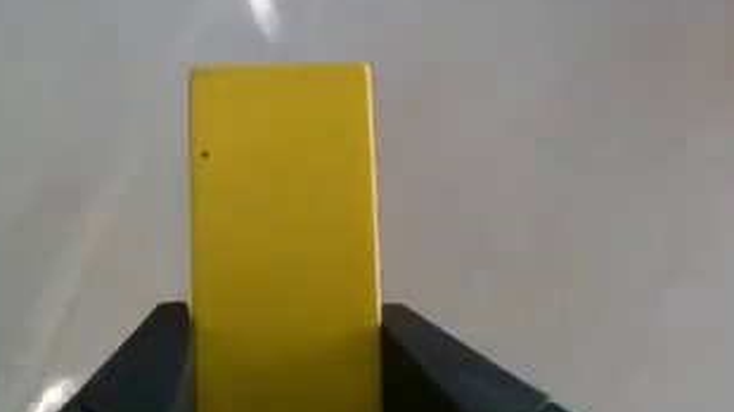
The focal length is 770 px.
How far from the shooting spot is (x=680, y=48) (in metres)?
0.200

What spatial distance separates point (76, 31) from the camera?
15.8 cm

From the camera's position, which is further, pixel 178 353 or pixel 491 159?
pixel 491 159

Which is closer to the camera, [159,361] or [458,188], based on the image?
[159,361]

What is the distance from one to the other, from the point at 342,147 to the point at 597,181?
0.308 ft

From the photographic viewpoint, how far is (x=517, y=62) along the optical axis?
0.609 feet

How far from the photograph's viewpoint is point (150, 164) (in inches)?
6.03

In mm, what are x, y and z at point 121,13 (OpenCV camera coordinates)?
(-54, -42, 163)

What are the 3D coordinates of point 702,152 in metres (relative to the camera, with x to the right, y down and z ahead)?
(0.074, -0.012, 0.190)

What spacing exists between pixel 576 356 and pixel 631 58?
2.92 inches

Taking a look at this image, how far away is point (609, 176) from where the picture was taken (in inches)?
7.15

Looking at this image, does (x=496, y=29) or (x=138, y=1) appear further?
(x=496, y=29)

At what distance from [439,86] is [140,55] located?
0.066m

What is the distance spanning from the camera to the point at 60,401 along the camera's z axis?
13.3 cm

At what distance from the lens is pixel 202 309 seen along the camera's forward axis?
96 millimetres

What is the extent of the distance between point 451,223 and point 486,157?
0.018 m

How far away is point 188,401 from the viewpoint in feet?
0.274

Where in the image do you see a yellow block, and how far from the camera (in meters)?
(282, 247), 0.099 meters
